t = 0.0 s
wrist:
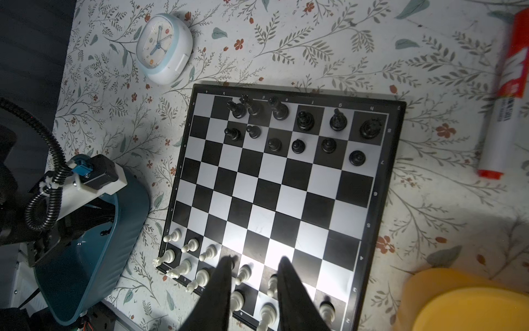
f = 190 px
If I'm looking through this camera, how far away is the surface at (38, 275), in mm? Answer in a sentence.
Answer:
The surface at (38, 275) sits about 335mm away.
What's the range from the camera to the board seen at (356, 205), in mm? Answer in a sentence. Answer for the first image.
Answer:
That's 200mm.
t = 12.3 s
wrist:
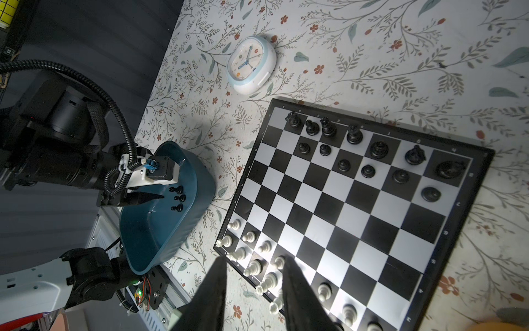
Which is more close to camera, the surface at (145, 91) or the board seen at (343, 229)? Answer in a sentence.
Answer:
I'd say the board seen at (343, 229).
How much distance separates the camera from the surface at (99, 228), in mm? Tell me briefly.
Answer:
604mm, roughly.
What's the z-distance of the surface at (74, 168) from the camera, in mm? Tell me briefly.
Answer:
Close to 252mm.
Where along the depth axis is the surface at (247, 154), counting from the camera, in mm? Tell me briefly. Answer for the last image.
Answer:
Close to 365mm.
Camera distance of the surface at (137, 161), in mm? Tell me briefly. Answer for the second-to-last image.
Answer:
Close to 354mm.
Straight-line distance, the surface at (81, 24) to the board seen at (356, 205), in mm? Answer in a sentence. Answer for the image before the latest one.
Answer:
The distance is about 699mm.
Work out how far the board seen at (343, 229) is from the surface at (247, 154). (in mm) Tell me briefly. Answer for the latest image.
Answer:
Roughly 203mm.
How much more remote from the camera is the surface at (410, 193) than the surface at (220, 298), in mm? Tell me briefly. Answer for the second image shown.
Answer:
About 144mm further away.
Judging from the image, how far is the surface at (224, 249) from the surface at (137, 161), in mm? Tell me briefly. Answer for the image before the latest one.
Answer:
Roughly 237mm in a straight line.
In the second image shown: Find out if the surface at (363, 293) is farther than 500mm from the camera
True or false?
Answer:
False.
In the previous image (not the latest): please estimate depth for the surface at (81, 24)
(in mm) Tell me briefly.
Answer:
Around 459mm.
